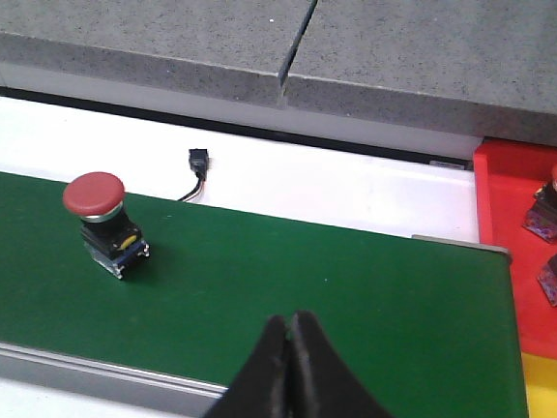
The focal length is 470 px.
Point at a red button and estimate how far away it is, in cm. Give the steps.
Pixel: (94, 193)
Edges: (63, 194), (124, 194)
Size in pixels = 124 - 63 = 61 px
Actual size ≈ 3.8 cm
Distance = focal length * actual size / size in pixels = 470 * 3.8 / 61 = 29.3 cm
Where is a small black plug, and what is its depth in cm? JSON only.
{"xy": [199, 159], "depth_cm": 52.1}
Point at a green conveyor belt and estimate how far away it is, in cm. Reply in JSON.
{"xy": [417, 313], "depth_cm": 34.0}
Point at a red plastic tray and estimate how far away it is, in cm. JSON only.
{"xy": [511, 169], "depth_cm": 51.8}
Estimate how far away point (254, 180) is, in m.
0.519
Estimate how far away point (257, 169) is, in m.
0.531
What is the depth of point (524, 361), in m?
0.366
